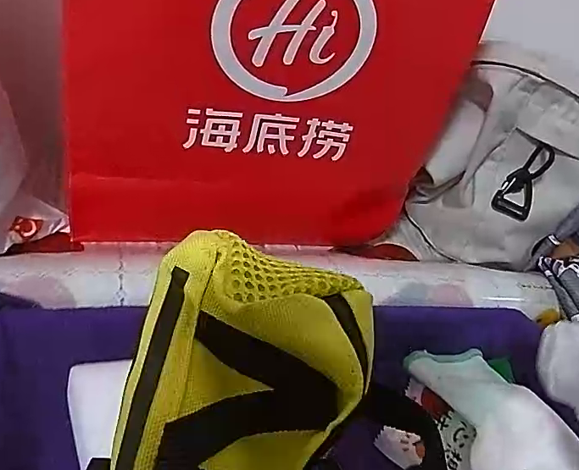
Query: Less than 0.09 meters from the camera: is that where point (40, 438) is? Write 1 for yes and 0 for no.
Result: 0
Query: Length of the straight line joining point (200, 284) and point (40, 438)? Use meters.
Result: 0.158 meters
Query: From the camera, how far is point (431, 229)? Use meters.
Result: 0.416 meters
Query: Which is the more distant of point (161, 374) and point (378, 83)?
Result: point (378, 83)
